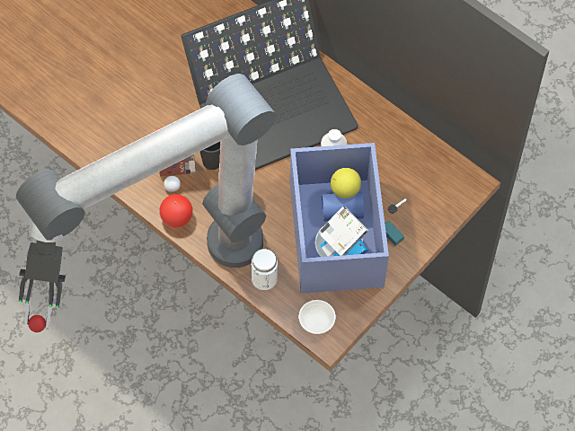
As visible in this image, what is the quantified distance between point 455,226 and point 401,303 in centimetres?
88.9

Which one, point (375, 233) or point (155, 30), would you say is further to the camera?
point (155, 30)

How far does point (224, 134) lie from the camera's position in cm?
375.0

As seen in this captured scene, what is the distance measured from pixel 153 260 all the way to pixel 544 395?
47.19 inches

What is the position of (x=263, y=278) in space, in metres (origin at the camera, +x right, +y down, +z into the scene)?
(-0.056, 0.148, 4.182)

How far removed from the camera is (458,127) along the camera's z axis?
4417 millimetres

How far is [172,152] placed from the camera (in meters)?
3.749

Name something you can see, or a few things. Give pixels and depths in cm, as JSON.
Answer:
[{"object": "laptop", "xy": [275, 70], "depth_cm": 449.7}, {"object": "ball", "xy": [172, 183], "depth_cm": 433.0}]

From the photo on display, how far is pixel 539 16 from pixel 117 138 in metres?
1.778

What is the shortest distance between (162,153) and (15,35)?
98.1 cm

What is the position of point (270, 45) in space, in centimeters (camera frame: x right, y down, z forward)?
(-4.1, -42.5, 445.3)

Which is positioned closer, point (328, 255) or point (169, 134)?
point (169, 134)

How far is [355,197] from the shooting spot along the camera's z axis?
14.058 ft

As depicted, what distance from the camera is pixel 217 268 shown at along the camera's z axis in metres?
4.270

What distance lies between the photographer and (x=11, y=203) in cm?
531.8

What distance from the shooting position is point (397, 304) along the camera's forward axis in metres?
5.182

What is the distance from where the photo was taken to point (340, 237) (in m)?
4.176

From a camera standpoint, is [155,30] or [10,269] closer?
[155,30]
